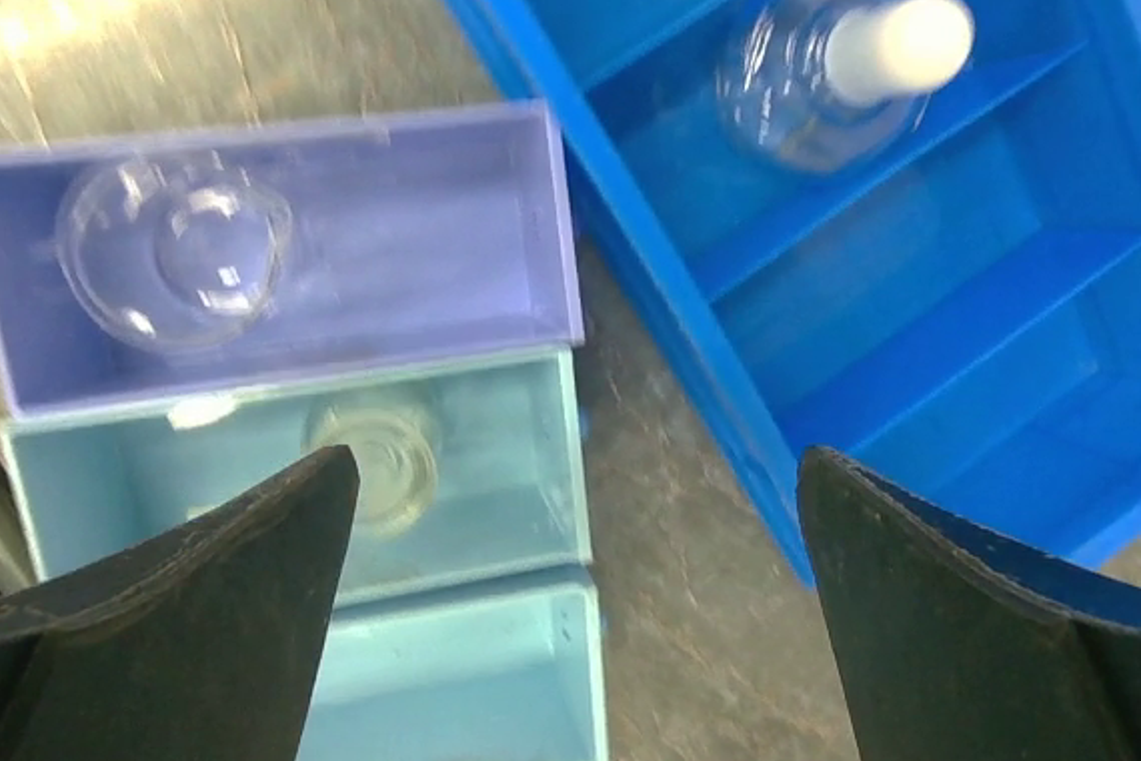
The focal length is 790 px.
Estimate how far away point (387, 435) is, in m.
0.23
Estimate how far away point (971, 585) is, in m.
0.09
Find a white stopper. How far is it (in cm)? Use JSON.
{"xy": [897, 51], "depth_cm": 22.5}
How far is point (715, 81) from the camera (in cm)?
31.4
